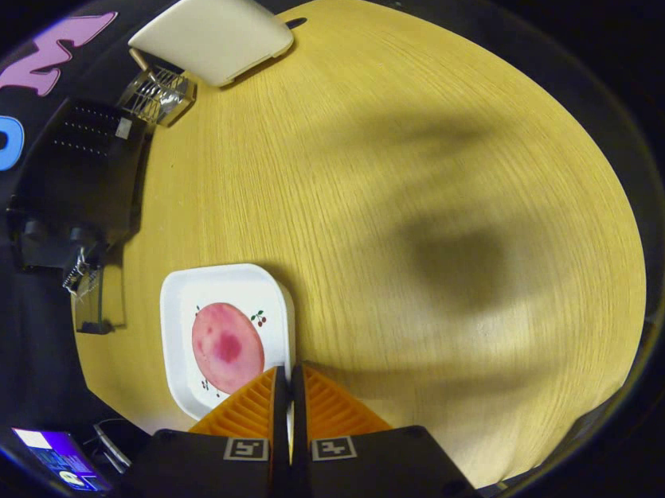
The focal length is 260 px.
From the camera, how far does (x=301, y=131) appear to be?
0.616 ft

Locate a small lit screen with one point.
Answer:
(60, 457)

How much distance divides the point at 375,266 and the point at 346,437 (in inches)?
4.18

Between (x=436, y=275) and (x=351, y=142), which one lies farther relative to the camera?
(x=351, y=142)

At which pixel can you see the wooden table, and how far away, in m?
[414,205], 0.146 m

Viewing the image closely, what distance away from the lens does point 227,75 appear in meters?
0.223

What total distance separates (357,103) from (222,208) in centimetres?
15.1

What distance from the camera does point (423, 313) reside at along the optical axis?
0.445 ft

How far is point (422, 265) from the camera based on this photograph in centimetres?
14.0

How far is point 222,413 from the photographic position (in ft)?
0.266

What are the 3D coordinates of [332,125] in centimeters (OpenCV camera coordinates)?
(0.3, -10.7, 17.7)

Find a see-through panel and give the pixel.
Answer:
[100,305]

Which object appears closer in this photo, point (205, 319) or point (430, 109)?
point (430, 109)

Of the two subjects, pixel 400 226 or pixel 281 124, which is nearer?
pixel 400 226

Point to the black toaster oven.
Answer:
(83,167)

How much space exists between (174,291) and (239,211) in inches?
4.02

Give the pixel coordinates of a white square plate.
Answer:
[184,285]

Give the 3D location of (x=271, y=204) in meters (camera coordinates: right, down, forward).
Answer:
(-0.044, -0.038, 0.188)

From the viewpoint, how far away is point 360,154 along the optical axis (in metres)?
0.165

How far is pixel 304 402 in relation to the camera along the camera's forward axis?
0.096 meters

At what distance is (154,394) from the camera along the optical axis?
23.3cm

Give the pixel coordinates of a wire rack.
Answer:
(159, 95)

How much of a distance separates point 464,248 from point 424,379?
0.088 m
